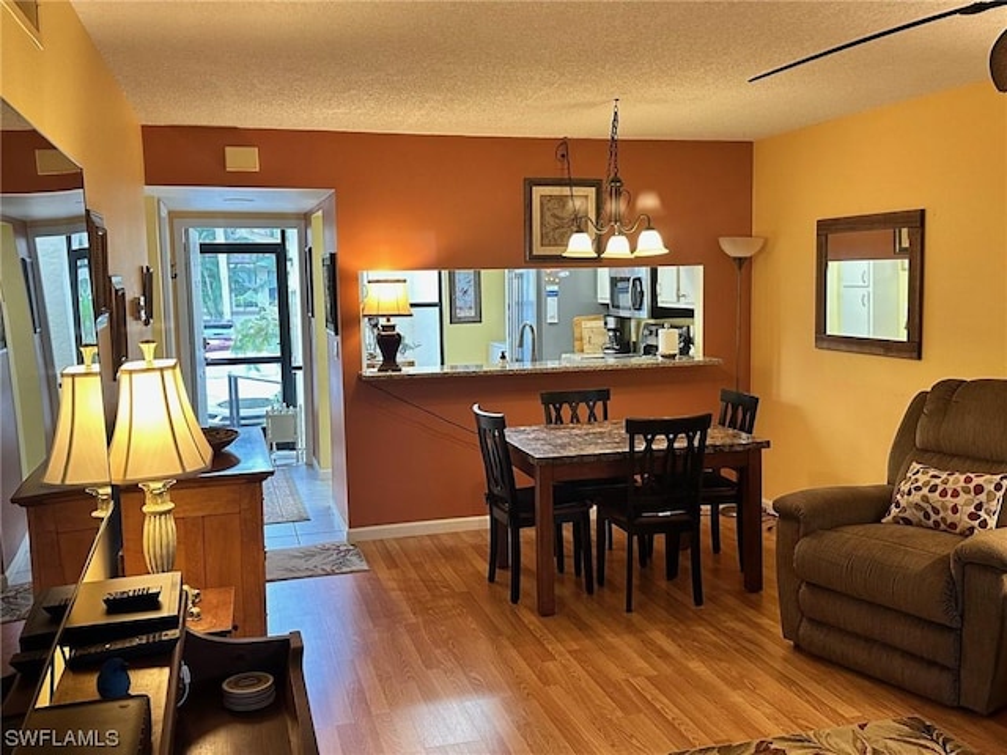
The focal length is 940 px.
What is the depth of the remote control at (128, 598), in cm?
207.2
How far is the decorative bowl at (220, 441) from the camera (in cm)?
374.2
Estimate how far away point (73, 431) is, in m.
1.870
